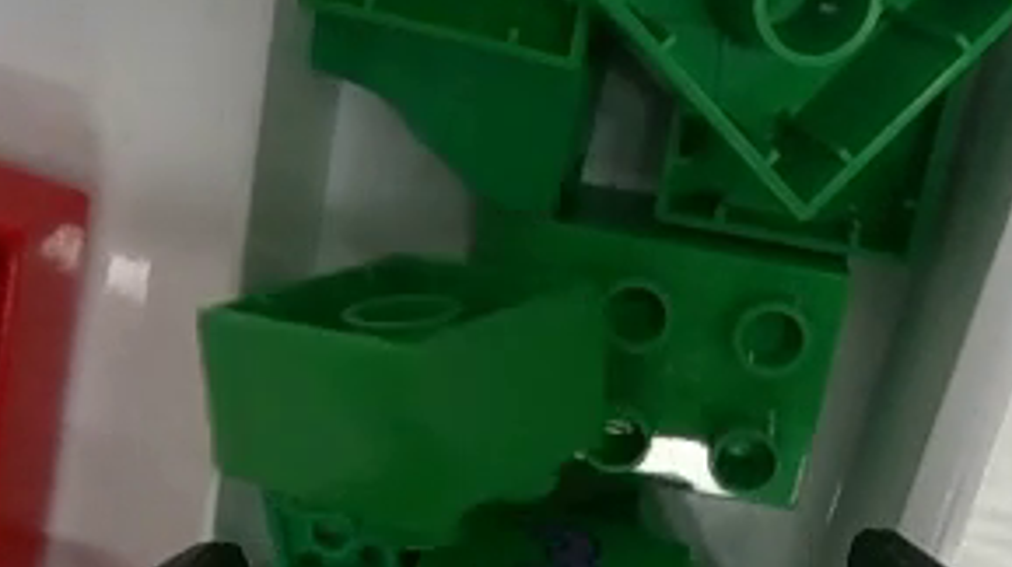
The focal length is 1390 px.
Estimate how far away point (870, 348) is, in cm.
17.9
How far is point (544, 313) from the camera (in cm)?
15.1
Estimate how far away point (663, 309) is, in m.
0.16
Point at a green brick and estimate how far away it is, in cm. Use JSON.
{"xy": [404, 393], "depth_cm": 13.7}
